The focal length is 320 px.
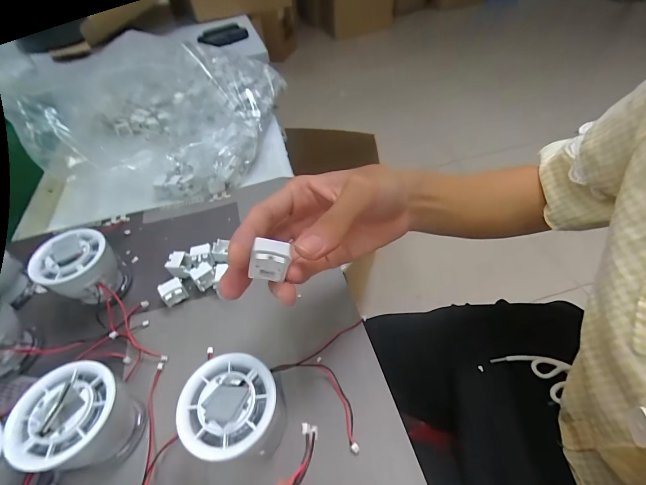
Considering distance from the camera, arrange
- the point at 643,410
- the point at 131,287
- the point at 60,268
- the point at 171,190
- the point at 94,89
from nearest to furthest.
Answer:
the point at 643,410
the point at 60,268
the point at 131,287
the point at 171,190
the point at 94,89

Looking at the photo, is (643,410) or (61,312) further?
(61,312)

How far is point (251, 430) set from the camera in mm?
180

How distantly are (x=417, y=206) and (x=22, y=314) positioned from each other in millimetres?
356

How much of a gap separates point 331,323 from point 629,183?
0.24 metres

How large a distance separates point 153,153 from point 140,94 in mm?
128

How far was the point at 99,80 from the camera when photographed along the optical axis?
1.570 feet

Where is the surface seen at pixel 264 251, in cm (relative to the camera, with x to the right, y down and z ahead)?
(-3.0, 0.5, 16.3)

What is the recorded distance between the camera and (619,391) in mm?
220

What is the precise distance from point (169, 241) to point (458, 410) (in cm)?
40.3

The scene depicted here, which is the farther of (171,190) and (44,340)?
(171,190)

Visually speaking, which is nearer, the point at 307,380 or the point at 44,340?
the point at 307,380

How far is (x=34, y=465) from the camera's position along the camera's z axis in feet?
0.56

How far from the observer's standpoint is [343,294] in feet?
0.94

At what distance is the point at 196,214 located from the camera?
370mm

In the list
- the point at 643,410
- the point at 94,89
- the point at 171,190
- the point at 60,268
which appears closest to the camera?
the point at 643,410

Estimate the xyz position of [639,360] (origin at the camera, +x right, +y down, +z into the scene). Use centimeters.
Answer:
(20.7, 7.7, 20.7)

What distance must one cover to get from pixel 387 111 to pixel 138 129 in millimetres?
1283

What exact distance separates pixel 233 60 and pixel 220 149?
0.615 ft

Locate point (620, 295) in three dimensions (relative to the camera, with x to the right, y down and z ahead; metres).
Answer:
(0.208, 0.037, 0.220)

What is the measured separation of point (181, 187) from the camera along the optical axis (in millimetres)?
390

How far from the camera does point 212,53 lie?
49.6cm

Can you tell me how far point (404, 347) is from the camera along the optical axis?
1.599 feet
